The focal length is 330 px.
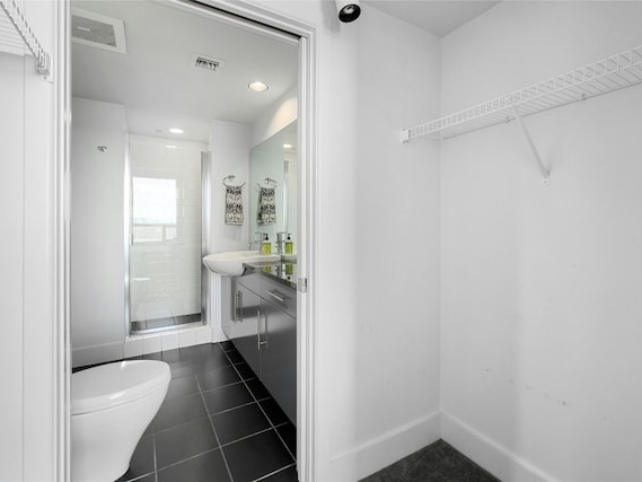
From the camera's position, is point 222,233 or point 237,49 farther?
point 222,233

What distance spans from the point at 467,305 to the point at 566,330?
17.5 inches

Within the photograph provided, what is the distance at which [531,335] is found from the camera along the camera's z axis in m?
1.46

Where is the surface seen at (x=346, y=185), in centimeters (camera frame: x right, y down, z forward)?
(12, -25, 150)

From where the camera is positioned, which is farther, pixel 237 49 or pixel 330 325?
pixel 237 49

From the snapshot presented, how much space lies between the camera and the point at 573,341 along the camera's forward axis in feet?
4.35

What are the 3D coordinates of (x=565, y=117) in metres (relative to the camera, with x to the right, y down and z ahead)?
(0.97, -0.49, 1.32)

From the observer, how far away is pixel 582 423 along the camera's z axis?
130 cm

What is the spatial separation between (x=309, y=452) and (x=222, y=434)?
0.71m

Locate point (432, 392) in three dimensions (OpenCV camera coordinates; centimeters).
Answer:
(62, 84, 183)

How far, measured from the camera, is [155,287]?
11.3 ft

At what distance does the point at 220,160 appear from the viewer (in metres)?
3.39

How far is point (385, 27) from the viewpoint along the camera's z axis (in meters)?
1.61

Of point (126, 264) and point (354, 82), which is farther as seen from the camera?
point (126, 264)

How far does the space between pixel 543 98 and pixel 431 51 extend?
706mm

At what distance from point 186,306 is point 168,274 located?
15.9 inches

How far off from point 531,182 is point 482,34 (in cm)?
78

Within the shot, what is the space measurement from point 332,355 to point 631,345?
1098 millimetres

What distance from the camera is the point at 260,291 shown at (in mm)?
2270

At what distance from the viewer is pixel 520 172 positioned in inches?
58.0

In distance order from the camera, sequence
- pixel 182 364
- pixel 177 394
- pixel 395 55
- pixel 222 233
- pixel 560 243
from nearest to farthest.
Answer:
pixel 560 243 → pixel 395 55 → pixel 177 394 → pixel 182 364 → pixel 222 233

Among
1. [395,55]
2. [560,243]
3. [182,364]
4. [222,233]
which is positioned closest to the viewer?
[560,243]

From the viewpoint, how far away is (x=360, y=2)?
1.53 meters
